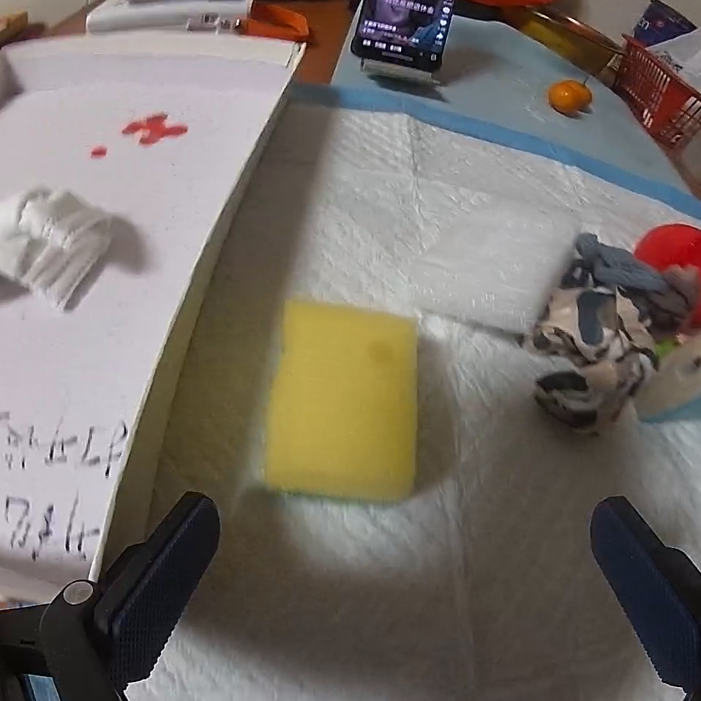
Width of the yellow sponge greater than 6 cm?
No

Measure the yellow sponge at (342, 410) to the red basket at (664, 102), straight line. Answer in centimeters.
About 59.0 cm

distance camera the red basket
Answer in centimeters.
About 43.0 cm

